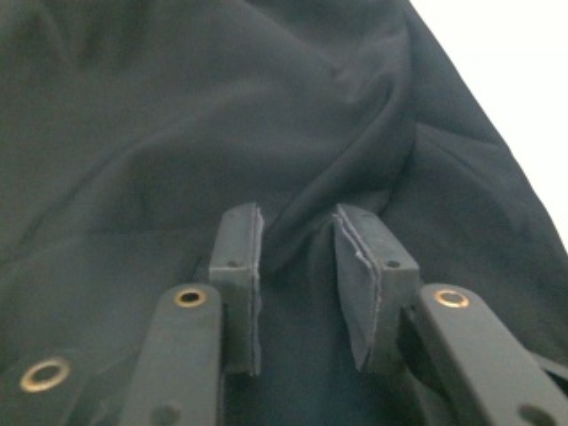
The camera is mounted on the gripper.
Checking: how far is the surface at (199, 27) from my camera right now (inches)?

6.9

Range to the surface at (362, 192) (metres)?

0.147

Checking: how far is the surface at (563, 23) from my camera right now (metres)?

0.171

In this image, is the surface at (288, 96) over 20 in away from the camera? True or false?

false

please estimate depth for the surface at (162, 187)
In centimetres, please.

14.2

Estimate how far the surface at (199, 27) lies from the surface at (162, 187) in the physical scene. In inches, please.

3.3

